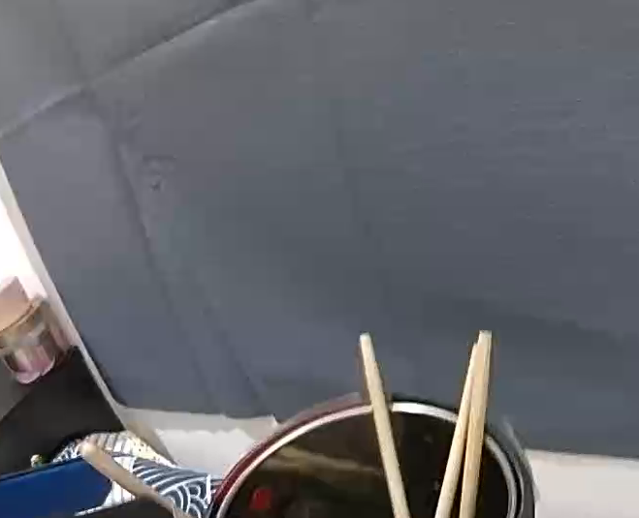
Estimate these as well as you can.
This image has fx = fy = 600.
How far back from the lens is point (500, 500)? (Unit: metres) about 0.168 m
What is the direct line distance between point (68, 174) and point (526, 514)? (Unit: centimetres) about 44.5 cm
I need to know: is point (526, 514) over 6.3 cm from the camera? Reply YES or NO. YES
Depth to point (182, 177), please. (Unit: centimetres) about 40.1 cm
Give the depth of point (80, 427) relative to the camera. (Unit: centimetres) about 59.5 cm
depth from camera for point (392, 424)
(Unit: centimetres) about 20.7 cm
